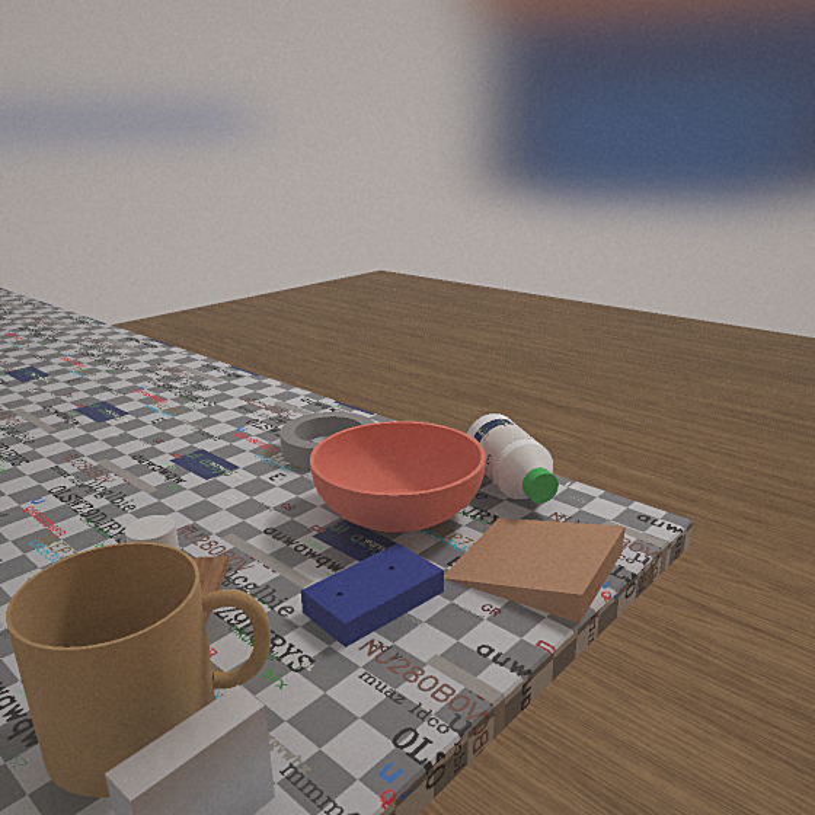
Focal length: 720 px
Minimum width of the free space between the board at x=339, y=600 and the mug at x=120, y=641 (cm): 6.6
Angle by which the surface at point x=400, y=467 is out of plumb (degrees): 47
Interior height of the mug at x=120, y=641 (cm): 9.5
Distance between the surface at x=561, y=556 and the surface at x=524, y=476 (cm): 10.6
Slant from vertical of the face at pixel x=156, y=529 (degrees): 89
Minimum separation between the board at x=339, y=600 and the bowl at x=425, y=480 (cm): 1.6
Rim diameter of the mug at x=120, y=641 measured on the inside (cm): 9.5
